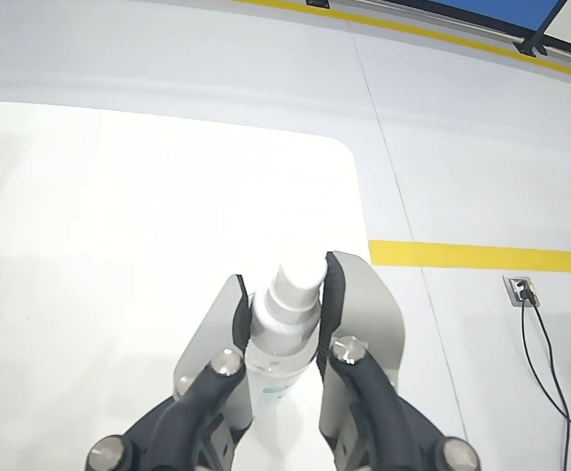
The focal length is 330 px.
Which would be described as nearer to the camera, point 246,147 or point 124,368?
point 124,368

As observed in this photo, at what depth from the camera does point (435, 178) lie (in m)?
1.354

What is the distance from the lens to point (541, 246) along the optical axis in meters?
1.213

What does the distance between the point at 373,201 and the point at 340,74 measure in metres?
0.814

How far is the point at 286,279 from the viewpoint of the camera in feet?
0.314

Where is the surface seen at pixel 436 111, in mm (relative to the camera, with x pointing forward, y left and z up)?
(1635, -753, 612)

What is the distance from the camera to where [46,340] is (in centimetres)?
20.6

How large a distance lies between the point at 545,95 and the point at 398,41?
100.6 cm

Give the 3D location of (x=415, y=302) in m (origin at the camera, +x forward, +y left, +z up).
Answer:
(0.971, -0.393, -0.213)

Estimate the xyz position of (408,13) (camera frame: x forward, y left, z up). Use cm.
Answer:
(217.4, -80.9, 147.2)

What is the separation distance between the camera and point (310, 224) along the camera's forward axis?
10.96 inches

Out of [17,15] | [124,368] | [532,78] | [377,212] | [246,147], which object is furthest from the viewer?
[532,78]

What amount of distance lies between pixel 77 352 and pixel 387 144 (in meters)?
1.435

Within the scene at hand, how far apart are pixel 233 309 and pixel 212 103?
143.6 cm

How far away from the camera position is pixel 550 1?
2.118 meters

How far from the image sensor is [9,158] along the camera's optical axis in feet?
0.903

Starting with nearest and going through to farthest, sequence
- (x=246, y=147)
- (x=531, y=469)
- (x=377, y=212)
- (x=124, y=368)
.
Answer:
(x=124, y=368)
(x=246, y=147)
(x=531, y=469)
(x=377, y=212)

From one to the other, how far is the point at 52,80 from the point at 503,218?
1897mm

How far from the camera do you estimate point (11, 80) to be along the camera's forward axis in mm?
1295

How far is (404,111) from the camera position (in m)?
1.590

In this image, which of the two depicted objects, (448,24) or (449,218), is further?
(448,24)

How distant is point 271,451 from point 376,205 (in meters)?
1.107

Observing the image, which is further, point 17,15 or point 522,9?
point 522,9
